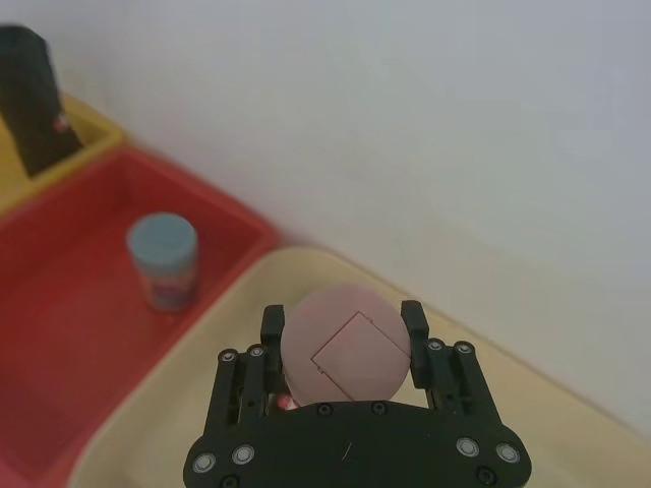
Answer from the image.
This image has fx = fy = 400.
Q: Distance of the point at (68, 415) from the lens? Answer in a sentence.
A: Its depth is about 0.291 m.
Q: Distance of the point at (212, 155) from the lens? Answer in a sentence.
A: Its depth is about 0.356 m.
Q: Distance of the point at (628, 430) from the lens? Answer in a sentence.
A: Its depth is about 0.293 m.
